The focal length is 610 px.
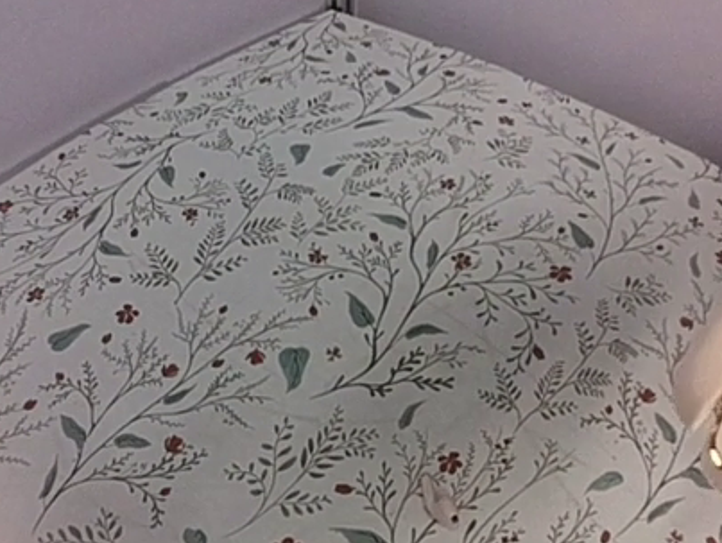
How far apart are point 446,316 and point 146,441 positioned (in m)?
0.211

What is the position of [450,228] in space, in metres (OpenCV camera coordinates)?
(0.069, -0.033, 0.471)

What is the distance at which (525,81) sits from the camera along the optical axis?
0.644 meters

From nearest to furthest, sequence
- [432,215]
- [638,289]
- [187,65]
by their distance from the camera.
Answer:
[638,289] < [432,215] < [187,65]

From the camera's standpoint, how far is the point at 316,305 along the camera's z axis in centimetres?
41.3

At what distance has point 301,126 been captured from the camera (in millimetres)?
563

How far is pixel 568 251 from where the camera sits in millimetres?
457

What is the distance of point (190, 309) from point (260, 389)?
0.083 m

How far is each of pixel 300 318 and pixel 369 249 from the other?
8.1 centimetres

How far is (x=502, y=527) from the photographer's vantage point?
0.307 meters

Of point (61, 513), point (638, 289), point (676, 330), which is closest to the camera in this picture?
point (61, 513)

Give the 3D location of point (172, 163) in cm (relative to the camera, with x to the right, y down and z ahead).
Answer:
(-16.7, -9.5, 51.9)

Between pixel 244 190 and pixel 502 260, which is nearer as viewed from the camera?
pixel 502 260

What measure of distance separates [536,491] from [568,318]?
13.7 centimetres

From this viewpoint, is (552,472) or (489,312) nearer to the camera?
(552,472)

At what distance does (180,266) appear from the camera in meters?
0.434

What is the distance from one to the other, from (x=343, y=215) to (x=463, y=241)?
95 millimetres

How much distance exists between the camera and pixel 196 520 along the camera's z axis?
0.305 metres

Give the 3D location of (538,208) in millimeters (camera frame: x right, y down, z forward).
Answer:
(147, -52, 491)

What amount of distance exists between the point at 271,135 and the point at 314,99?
7.4cm

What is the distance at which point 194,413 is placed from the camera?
351 millimetres

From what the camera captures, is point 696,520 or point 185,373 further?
point 185,373

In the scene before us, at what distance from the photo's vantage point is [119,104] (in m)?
0.603
